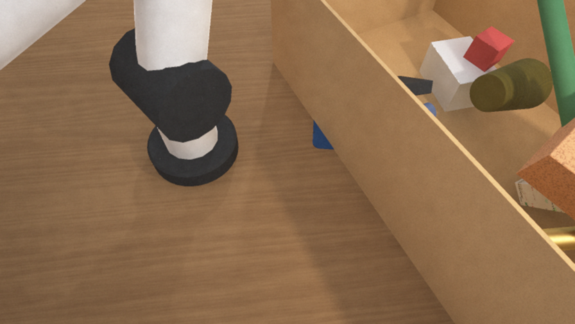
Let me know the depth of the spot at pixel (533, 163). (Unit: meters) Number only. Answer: 0.393
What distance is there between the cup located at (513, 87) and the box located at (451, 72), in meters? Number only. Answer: 0.114
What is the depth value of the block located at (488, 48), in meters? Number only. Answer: 0.564
